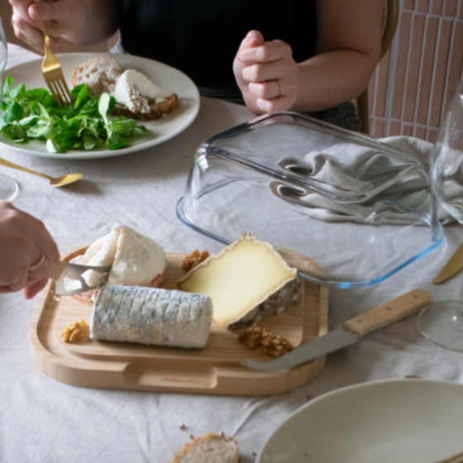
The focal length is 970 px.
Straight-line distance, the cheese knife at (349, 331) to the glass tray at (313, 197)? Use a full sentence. In the real scene, the cheese knife at (349, 331) and the glass tray at (313, 197) are separated by 21.0 centimetres, point to point.
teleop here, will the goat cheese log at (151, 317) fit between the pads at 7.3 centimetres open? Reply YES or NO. YES
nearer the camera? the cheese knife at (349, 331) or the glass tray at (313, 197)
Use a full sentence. Out of the cheese knife at (349, 331) and the glass tray at (313, 197), closest to the camera is the cheese knife.
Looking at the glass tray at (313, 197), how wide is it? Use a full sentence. The glass tray at (313, 197) measures 16.8 centimetres across.
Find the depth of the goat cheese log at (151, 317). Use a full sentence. In camera coordinates, the goat cheese log at (151, 317) has a depth of 87.3 centimetres.
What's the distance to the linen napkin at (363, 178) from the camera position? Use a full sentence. Seen from the camera, the linen napkin at (363, 178) lies at a depth of 106.9 centimetres.
